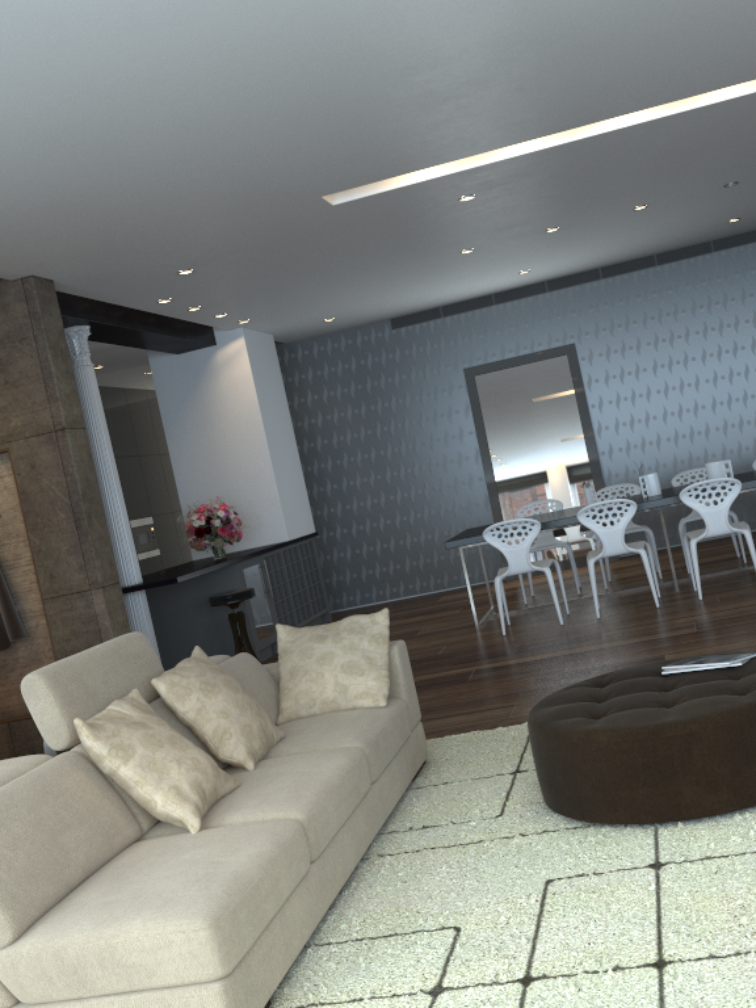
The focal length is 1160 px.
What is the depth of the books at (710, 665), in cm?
438.0
